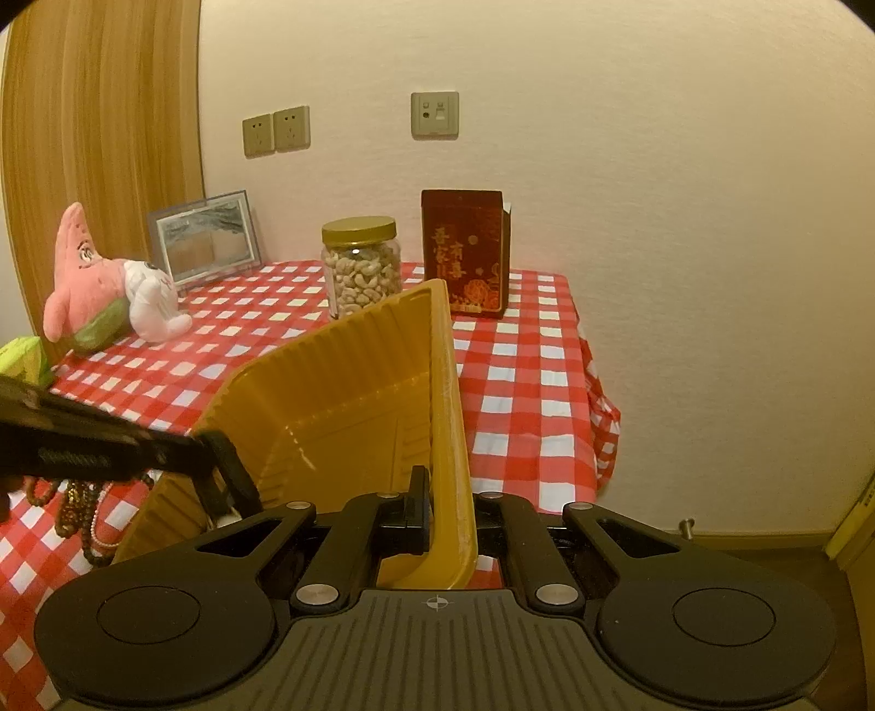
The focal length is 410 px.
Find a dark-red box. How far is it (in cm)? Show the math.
Pixel: (464, 251)
Opposite edges: (423, 253), (509, 253)
Apparent size = 509 - 423 = 86 px
Physical size: about 11.2 cm
Depth = focal length * physical size / apparent size = 410 * 11.2 / 86 = 53.4 cm
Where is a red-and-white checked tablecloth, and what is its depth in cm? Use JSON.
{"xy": [520, 384], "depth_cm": 40.1}
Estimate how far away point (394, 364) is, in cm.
32.7
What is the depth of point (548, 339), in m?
0.481
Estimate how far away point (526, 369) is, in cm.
42.3
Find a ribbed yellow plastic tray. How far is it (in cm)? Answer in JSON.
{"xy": [339, 406], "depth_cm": 34.6}
